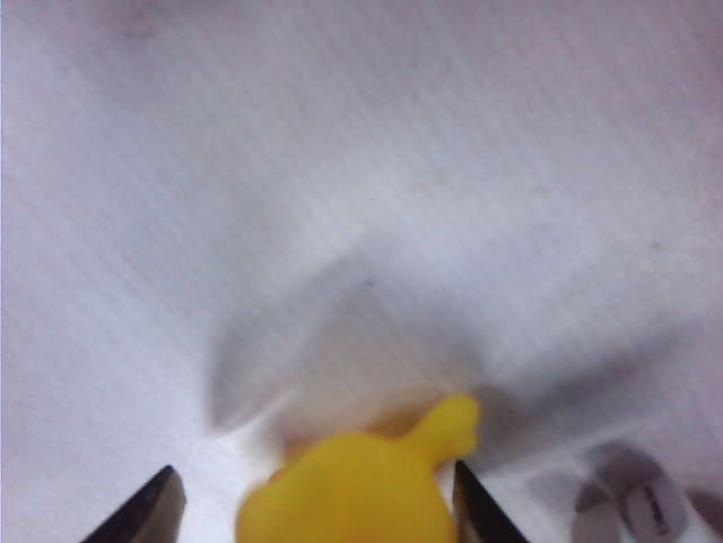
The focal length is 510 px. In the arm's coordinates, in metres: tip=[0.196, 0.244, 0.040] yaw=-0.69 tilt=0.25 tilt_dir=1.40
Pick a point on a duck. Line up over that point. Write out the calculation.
Duck: at (356, 493)
Where the gripper would land: (319, 470)
Offset right in the image ≈ 0.008 m
Offset up in the image ≈ 0.004 m
Image right, in the arm's axes = (cos(yaw), sin(yaw)) = (cos(-0.69), sin(-0.69)) = (0.771, -0.637)
Image up, in the arm's axes = (-sin(yaw), cos(yaw)) = (0.637, 0.771)
Move = offset right × image right + offset up × image up = 0.008 × (0.771, -0.637) + 0.004 × (0.637, 0.771) = (0.009, -0.002) m
New position = tip + move = (0.196, 0.244) + (0.009, -0.002) = (0.205, 0.242) m
Length of the move = √(0.009² + (-0.002)²) = 0.009 m
Lined up before moving (within 0.02 m)? 0.009 < 0.02, so yes
